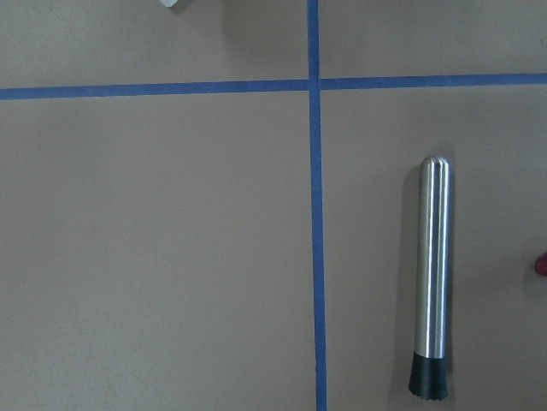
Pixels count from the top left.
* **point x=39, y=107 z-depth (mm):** 359
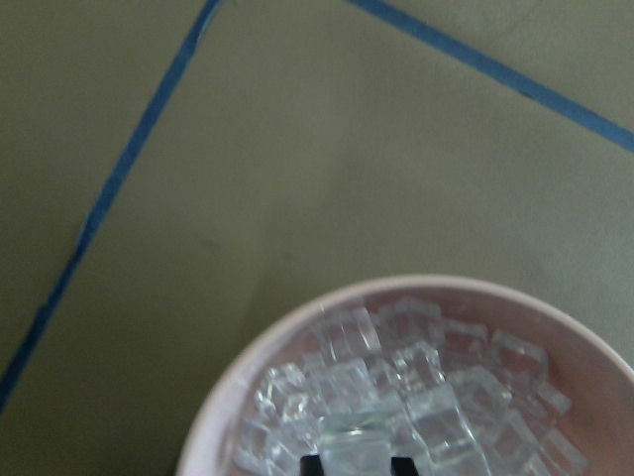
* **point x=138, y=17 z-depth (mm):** 286
